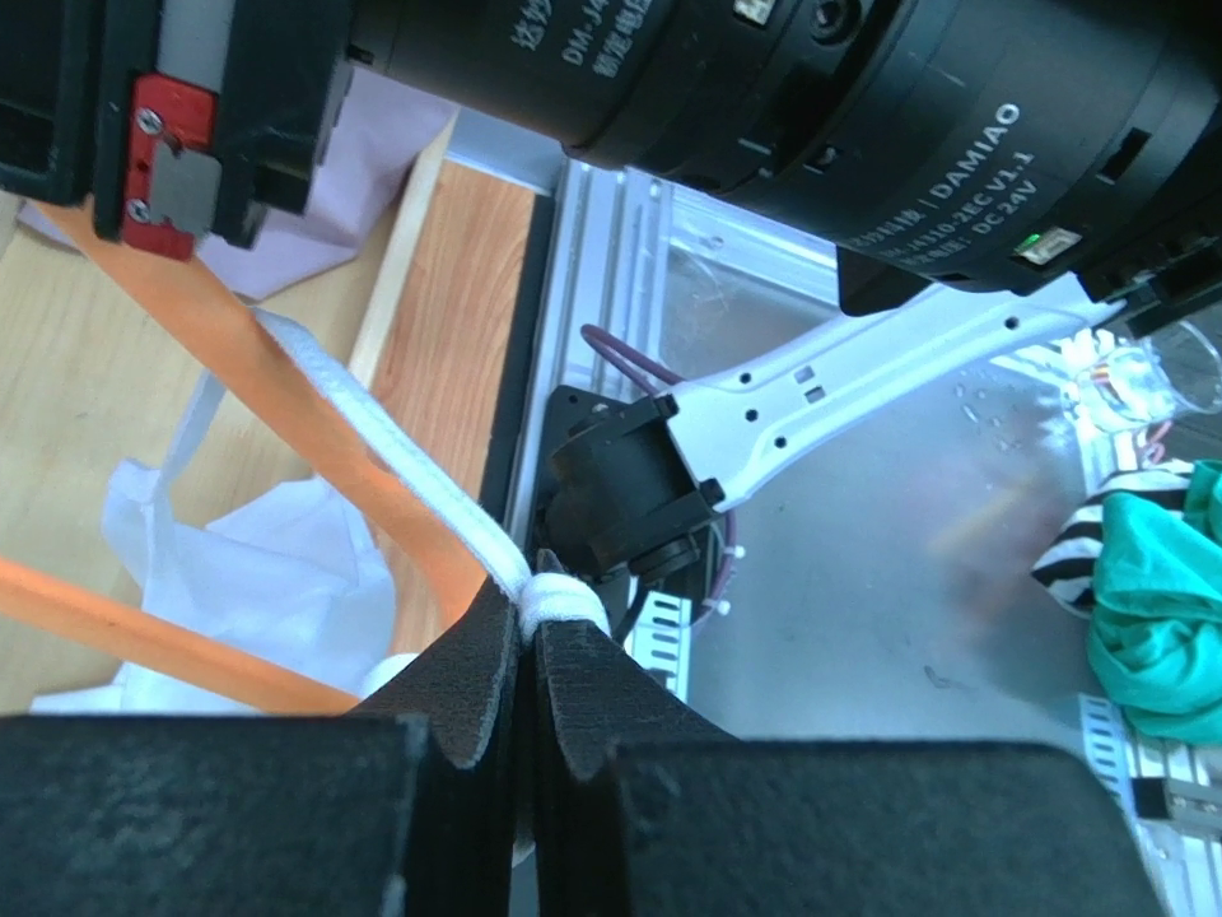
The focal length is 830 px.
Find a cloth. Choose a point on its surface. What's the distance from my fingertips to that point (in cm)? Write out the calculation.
Where the fingertips would meet: pixel (528, 572), depth ≈ 14.9 cm
Cloth: pixel (1213, 583), depth ≈ 56.1 cm
Forward = object depth − fingertip depth = 56.1 − 14.9 = 41.2 cm
Right of the fingertips ≈ 46.8 cm
Down from the fingertips ≈ 6.2 cm
Total distance = √(forward² + right² + down²) = √(41.2² + 46.8² + 6.2²) = 62.7 cm
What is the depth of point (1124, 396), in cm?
69.4
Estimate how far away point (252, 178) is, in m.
0.089
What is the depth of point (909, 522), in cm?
63.0
